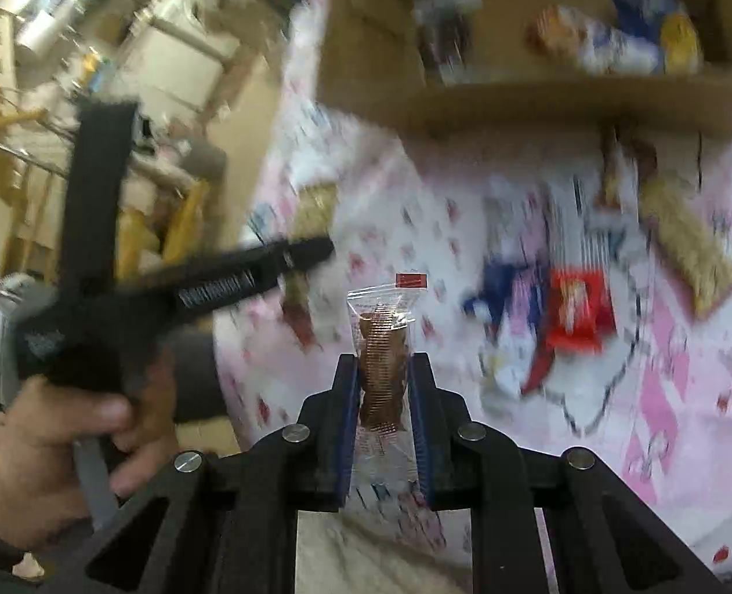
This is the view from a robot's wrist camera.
nearest to cam (pixel (159, 517)|pixel (408, 106)): pixel (159, 517)
red packet (x, y): (575, 312)
long wafer pack (x, y): (688, 248)
